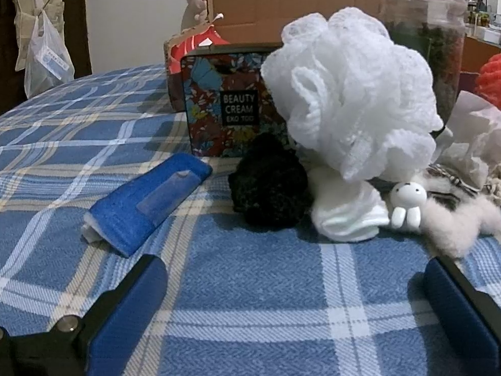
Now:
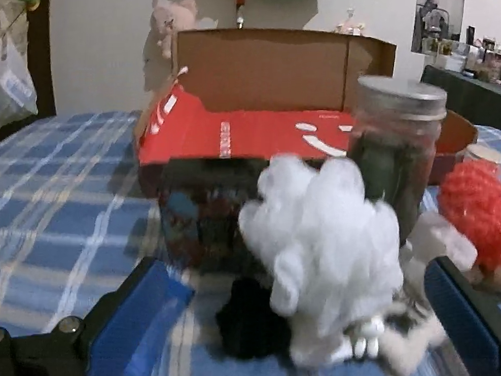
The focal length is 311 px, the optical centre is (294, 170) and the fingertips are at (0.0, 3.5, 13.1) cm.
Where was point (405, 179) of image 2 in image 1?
[437, 61]
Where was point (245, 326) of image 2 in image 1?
[257, 179]
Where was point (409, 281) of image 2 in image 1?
[451, 161]
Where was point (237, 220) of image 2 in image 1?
[260, 78]
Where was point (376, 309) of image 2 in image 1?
[412, 147]
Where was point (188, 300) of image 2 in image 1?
[204, 178]
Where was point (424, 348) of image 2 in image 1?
[475, 226]
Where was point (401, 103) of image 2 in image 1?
out of view
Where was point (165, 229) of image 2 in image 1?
[186, 106]
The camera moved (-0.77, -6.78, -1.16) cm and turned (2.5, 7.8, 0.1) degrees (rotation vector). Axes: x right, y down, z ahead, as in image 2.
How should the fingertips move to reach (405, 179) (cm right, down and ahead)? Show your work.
In image 1: (437, 61)
Lens distortion: too large to triangulate
Depth ≈ 17.8 cm
Right of the camera ≈ 6.6 cm
Down from the camera ≈ 0.6 cm
From the fingertips = (right, down, depth) - fingertips = (6.6, 0.6, 17.8) - (0.0, 3.5, 13.1) = (6.6, -2.9, 4.7) cm
Between the fingers? no
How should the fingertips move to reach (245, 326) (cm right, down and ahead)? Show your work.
In image 1: (257, 179)
Lens distortion: too large to triangulate
Depth ≈ 13.6 cm
Right of the camera ≈ -2.4 cm
Down from the camera ≈ 7.5 cm
From the fingertips = (right, down, depth) - fingertips = (-2.4, 7.5, 13.6) - (0.0, 3.5, 13.1) = (-2.4, 4.0, 0.5) cm
Between the fingers? no
